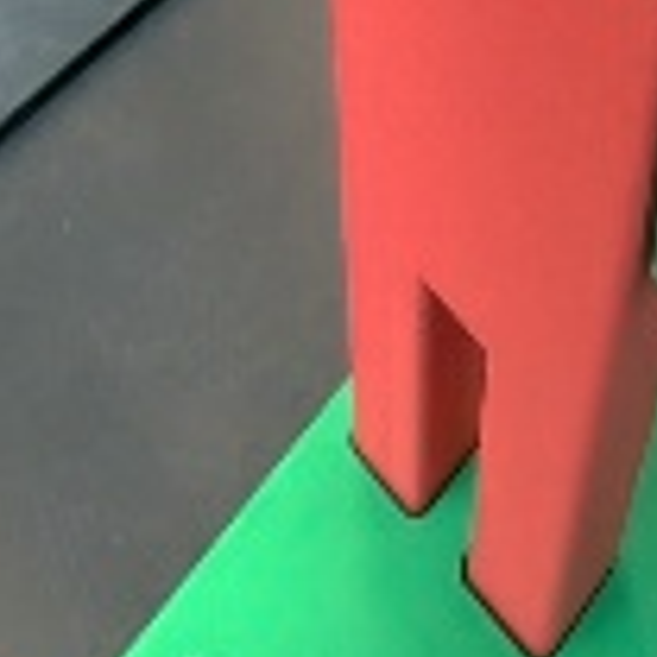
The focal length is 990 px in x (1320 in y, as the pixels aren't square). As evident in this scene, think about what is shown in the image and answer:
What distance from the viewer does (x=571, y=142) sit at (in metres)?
0.123

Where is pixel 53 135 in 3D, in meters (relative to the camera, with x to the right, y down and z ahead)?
(-0.104, -0.056, 0.395)

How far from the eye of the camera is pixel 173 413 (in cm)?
32.5

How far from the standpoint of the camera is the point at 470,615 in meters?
0.211

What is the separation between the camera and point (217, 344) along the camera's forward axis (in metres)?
0.332

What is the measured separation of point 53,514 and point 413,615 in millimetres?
149

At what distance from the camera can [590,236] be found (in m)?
0.129

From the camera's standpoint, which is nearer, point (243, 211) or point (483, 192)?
point (483, 192)

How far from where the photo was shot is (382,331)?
0.641 ft

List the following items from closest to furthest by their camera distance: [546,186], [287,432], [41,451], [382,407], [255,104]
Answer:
[546,186] < [382,407] < [287,432] < [41,451] < [255,104]

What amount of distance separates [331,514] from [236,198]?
5.70 inches

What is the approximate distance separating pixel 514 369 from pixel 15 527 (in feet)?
0.694

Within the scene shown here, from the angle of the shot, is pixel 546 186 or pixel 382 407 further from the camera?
pixel 382 407

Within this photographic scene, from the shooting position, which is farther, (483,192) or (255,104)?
(255,104)

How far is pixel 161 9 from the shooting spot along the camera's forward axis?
0.409 meters

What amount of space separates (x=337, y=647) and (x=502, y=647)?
0.036m

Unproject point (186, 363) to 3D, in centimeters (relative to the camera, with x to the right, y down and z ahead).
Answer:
(-4.5, 0.8, 33.2)

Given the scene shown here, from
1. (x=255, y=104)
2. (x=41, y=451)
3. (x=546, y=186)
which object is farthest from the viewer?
(x=255, y=104)

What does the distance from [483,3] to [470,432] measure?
106mm

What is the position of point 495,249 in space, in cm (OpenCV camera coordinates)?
(2.6, -0.9, 14.9)

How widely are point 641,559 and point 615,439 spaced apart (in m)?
0.060

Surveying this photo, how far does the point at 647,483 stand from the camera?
0.710 ft

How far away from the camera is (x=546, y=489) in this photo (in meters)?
0.170
